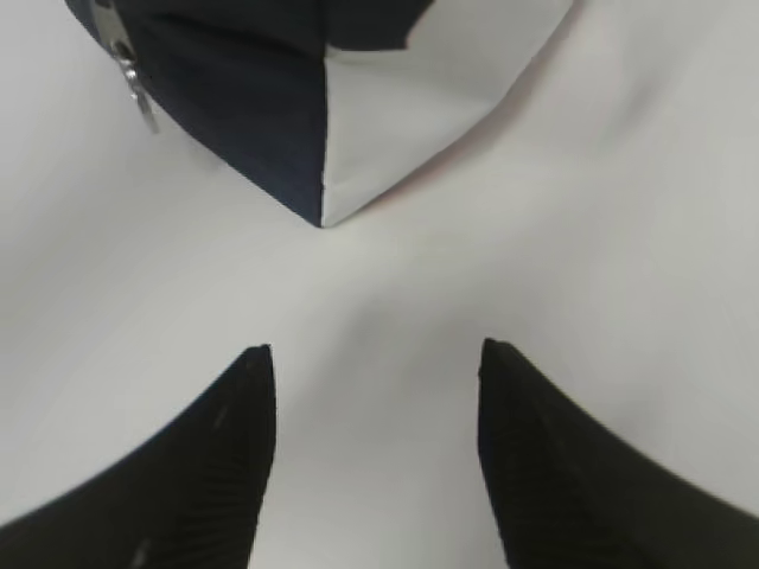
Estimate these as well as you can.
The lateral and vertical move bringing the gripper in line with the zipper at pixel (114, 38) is 0.070 meters left and 0.063 meters up.
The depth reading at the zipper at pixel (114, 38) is 0.161 meters.
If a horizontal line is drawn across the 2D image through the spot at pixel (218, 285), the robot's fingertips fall below it.
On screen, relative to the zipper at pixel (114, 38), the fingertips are lower.
